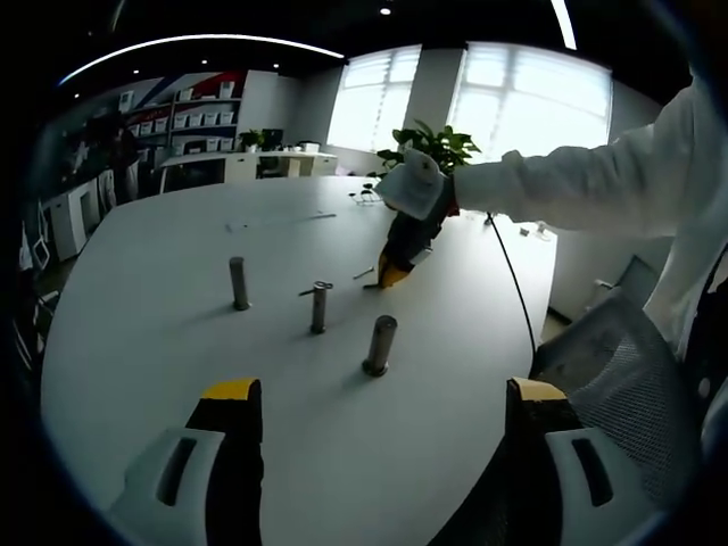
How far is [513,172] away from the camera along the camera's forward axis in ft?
0.761

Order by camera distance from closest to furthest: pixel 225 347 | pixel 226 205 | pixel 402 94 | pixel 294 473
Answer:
pixel 294 473, pixel 225 347, pixel 226 205, pixel 402 94

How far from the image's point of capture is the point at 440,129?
7.712 ft

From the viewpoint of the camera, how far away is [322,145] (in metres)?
3.945

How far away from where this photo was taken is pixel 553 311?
1.991m

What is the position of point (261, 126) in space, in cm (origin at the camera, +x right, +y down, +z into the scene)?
(-257.5, -328.5, 402.7)

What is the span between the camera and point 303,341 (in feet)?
0.818

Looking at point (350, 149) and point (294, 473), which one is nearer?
point (294, 473)

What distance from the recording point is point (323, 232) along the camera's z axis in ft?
1.702

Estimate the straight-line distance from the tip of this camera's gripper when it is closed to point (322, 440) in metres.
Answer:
0.099

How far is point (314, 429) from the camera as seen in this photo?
167 millimetres

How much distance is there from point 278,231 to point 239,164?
2.581 metres

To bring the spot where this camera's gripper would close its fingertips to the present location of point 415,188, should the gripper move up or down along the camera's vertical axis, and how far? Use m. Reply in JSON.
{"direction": "up", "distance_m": 0.157}

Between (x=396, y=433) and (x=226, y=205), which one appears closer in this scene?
(x=396, y=433)

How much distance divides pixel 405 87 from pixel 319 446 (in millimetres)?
3693

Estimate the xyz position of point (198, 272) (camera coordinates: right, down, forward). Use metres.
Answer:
(-0.285, -0.009, 0.302)

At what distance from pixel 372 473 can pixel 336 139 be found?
4489 millimetres

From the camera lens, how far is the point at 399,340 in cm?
28.2

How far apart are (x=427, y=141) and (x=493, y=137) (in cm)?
184.7

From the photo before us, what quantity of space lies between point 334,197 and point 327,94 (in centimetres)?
432.0

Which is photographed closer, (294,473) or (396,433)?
(294,473)

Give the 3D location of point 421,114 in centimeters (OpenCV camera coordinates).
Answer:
(51.4, -201.0, 244.2)

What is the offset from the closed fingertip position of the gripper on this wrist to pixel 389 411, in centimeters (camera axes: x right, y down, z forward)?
(0.6, 6.3, 8.2)

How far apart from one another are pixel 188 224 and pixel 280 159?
12.781 feet

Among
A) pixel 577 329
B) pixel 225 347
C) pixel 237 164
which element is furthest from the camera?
pixel 237 164

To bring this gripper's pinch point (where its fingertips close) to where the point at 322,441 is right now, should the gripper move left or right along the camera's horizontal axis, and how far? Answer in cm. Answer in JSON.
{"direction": "left", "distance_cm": 5.0}

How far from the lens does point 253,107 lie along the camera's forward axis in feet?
11.924
